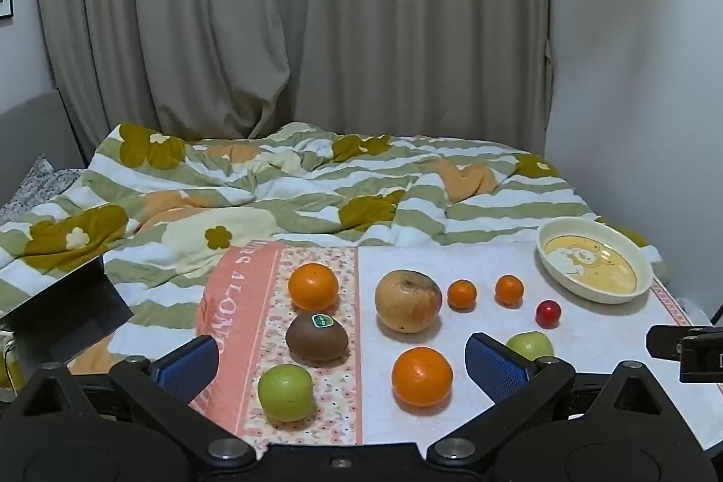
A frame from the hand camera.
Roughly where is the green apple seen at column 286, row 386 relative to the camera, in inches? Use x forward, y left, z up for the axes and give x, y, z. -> (12.4, 1.9, -4.6)
